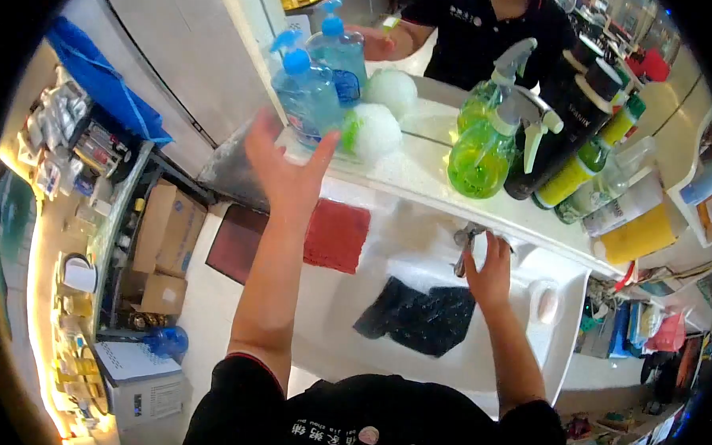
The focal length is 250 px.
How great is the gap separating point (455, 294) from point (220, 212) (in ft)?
5.284

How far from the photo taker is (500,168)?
11.98 inches

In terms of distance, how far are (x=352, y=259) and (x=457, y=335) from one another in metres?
0.374

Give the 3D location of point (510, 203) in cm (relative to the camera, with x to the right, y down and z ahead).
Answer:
(23.0, -3.0, 31.2)

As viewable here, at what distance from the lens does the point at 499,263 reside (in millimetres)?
365

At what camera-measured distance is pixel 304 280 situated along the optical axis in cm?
53.3

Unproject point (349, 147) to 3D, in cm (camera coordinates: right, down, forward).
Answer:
(-0.8, -9.9, 31.2)

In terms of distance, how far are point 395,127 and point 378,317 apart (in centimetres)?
49.4

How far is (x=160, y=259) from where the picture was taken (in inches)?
50.98

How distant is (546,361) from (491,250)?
41.7 centimetres

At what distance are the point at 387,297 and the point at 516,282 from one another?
0.362m

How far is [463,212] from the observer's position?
34.1cm

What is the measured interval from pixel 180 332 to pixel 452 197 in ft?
6.337

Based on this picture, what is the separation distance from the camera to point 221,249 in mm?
1581

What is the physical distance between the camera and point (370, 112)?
29.2 cm

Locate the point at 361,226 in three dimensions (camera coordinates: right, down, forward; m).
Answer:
(0.014, 0.010, 0.569)

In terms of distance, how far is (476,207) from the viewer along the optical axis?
327 mm

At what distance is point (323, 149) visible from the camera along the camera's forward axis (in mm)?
254
